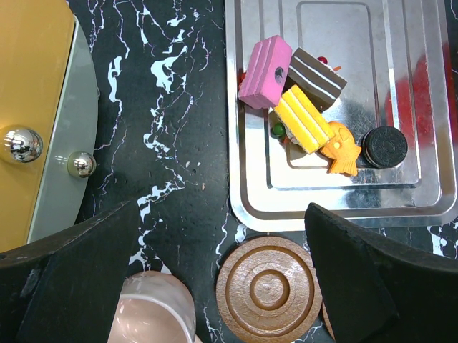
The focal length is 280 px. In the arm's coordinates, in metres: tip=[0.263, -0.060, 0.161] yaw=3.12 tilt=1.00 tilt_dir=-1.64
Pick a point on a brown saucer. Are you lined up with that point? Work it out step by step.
Brown saucer: at (269, 299)
Where the gripper would land if lowered vertically: (212, 208)
Error right in the image ≈ 0.058 m
Error up in the image ≈ -0.092 m
Image right, in the arm's axes = (cos(yaw), sin(yaw)) = (cos(3.12), sin(3.12)) = (-1.000, 0.022)
Image up, in the arm's axes = (-sin(yaw), cos(yaw)) = (-0.022, -1.000)
Move = error right × image right + error up × image up = 0.058 × (-1.000, 0.022) + (-0.092) × (-0.022, -1.000) = (-0.056, 0.093) m
Target = tip + move = (0.263, -0.060) + (-0.056, 0.093) = (0.207, 0.033) m
Length of the move = √((-0.056)² + 0.093²) = 0.109 m
Lined up (within 0.02 m)? 0.109 ≥ 0.02, so no
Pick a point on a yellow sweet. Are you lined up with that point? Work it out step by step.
Yellow sweet: at (296, 111)
Where the gripper would land if lowered vertically: (212, 208)
Error right in the image ≈ 0.081 m
Error up in the image ≈ 0.096 m
Image right, in the arm's axes = (cos(yaw), sin(yaw)) = (cos(3.12), sin(3.12)) = (-1.000, 0.022)
Image up, in the arm's axes = (-sin(yaw), cos(yaw)) = (-0.022, -1.000)
Move = error right × image right + error up × image up = 0.081 × (-1.000, 0.022) + 0.096 × (-0.022, -1.000) = (-0.083, -0.094) m
Target = tip + move = (0.263, -0.060) + (-0.083, -0.094) = (0.180, -0.154) m
Length of the move = √((-0.083)² + (-0.094)²) = 0.125 m
Lined up (within 0.02 m)? 0.125 ≥ 0.02, so no
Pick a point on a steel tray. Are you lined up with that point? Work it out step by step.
Steel tray: at (388, 44)
Where the gripper would land if lowered vertically: (212, 208)
Error right in the image ≈ 0.205 m
Error up in the image ≈ 0.191 m
Image right, in the arm's axes = (cos(yaw), sin(yaw)) = (cos(3.12), sin(3.12)) = (-1.000, 0.022)
Image up, in the arm's axes = (-sin(yaw), cos(yaw)) = (-0.022, -1.000)
Move = error right × image right + error up × image up = 0.205 × (-1.000, 0.022) + 0.191 × (-0.022, -1.000) = (-0.209, -0.186) m
Target = tip + move = (0.263, -0.060) + (-0.209, -0.186) = (0.054, -0.246) m
Length of the move = √((-0.209)² + (-0.186)²) = 0.280 m
Lined up (within 0.02 m)? 0.280 ≥ 0.02, so no
